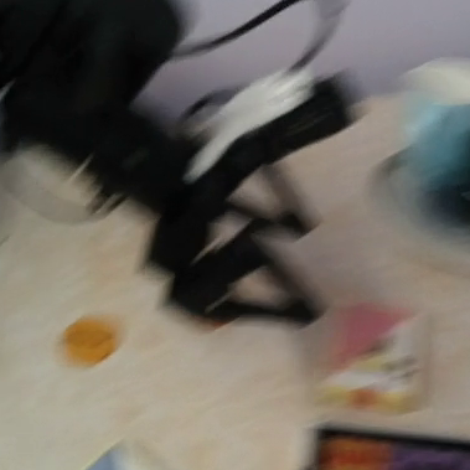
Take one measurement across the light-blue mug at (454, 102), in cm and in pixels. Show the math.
True span ≈ 12.7 cm
Edges: (454, 58), (454, 184)
Span in pixels = 184 − 58 = 126 px
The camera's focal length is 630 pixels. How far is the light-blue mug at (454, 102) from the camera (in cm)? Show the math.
Distance = focal length × true span / span in pixels = 630 × 12.7 / 126 = 63.5 cm
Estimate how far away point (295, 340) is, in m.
0.504
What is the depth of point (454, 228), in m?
0.595
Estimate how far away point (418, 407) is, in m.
0.463
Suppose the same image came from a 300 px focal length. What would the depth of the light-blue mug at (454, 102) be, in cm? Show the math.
Distance = focal length × true span / span in pixels = 300 × 12.7 / 126 = 30.2 cm
